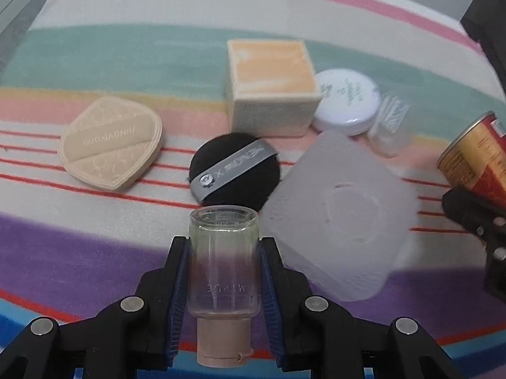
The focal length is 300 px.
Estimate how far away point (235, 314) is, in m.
0.099
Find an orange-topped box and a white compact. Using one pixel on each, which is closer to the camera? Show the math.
Orange-topped box: pixel (273, 87), depth ≈ 16.5 cm
White compact: pixel (346, 101), depth ≈ 19.4 cm
Depths: 16.5 < 19.4
Closer to the camera: orange-topped box
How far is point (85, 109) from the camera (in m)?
0.208
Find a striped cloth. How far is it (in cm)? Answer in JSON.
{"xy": [149, 35], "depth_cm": 24.4}
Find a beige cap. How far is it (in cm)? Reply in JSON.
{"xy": [223, 342], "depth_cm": 10.0}
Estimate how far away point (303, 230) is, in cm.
15.0
